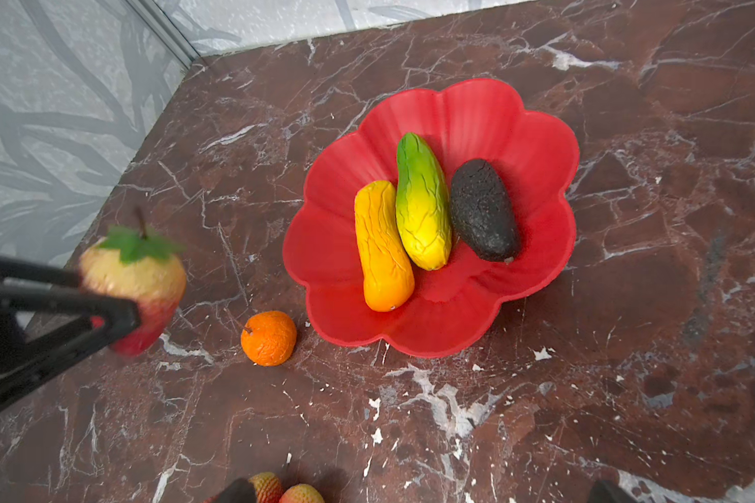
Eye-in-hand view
Which side of the strawberry near <136, 287>, right or left from the camera's view, is farther from the tangerine near <268, 338> for a hand to reach in?
left
Suppose a caption reads 'the strawberry near <136, 287> appears on the right side of the yellow fruit near <381, 245>'. Is the caption in error?
yes
If the rule is 'grab the strawberry near <136, 287> unless it is closer to the camera than the tangerine near <268, 338>', should the strawberry near <136, 287> be grabbed?
no
